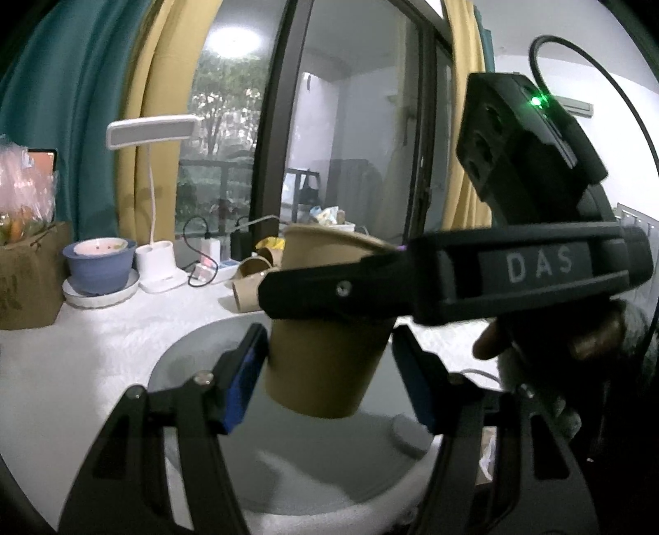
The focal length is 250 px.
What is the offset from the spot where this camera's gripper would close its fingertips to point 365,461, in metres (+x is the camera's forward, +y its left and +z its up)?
(0.030, -0.031, -0.126)

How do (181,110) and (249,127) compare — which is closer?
(181,110)

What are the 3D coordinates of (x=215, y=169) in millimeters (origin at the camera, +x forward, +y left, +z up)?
(616, 311, 268)

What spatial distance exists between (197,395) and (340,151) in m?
0.937

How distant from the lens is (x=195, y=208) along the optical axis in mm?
613

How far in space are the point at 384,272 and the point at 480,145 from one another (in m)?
0.098

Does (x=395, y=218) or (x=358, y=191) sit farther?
(x=395, y=218)

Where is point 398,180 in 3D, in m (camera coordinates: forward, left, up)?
(1.195, -0.360, 0.431)

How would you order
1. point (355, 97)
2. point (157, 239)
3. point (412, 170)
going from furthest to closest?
point (412, 170) → point (355, 97) → point (157, 239)

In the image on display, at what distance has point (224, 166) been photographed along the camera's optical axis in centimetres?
63.1

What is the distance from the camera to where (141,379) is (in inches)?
7.82

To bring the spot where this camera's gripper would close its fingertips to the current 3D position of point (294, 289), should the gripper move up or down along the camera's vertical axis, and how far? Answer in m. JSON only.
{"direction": "up", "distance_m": 0.026}

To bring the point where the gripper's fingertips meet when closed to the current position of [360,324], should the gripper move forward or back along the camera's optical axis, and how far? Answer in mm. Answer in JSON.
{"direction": "back", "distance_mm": 37}

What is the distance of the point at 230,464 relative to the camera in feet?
0.458

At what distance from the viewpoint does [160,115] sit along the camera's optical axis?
0.346m

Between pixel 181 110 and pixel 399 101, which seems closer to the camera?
pixel 181 110

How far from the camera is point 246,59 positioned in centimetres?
53.1

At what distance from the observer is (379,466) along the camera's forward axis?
0.156m

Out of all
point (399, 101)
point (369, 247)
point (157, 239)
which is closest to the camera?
point (369, 247)

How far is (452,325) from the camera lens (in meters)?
0.416

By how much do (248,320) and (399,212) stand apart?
1102 mm

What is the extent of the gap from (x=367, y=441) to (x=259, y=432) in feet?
0.311

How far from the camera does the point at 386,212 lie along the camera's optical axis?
1.199m

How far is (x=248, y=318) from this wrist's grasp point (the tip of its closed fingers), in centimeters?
27.8

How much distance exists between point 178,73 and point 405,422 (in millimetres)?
658

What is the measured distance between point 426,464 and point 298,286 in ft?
0.654

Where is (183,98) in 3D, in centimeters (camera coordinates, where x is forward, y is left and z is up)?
(36.6, 29.3, 33.9)
